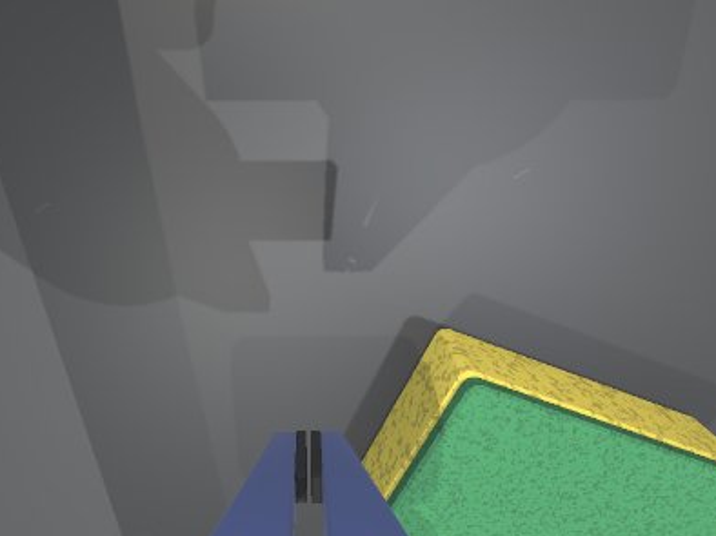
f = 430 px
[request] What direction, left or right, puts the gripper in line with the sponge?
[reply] Hmm, right.
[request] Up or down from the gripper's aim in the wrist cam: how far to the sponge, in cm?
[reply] Move 3.1 cm down.
